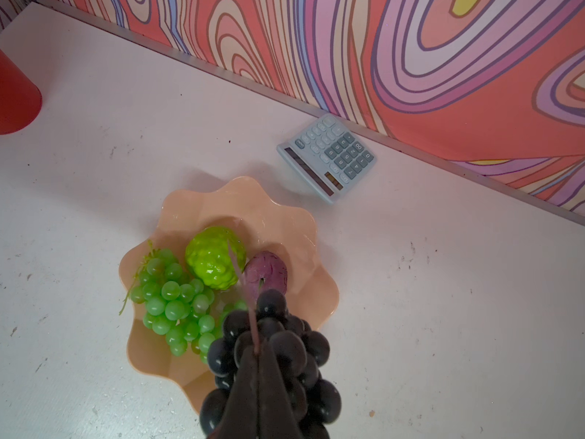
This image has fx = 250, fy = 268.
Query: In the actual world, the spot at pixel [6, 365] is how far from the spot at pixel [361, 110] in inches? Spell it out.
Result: twenty-five inches
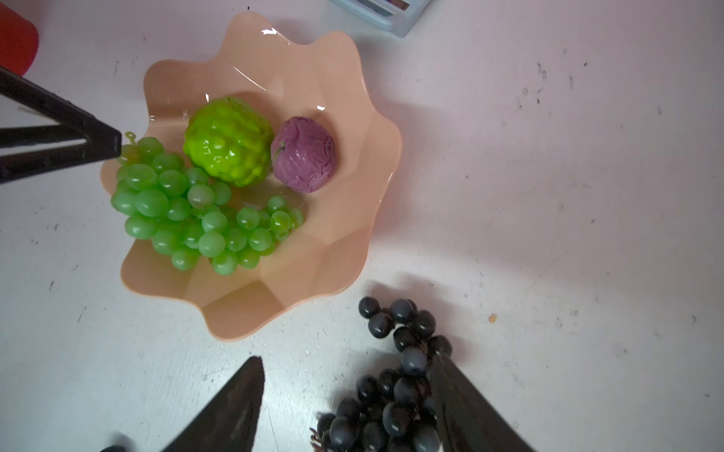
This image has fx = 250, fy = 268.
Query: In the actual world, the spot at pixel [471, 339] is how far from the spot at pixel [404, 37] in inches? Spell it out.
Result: eleven inches
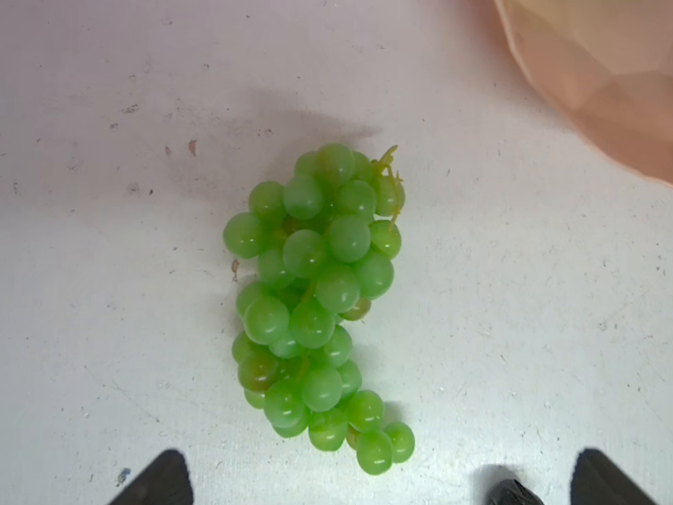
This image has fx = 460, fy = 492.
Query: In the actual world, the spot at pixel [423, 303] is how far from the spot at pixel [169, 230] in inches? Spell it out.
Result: six inches
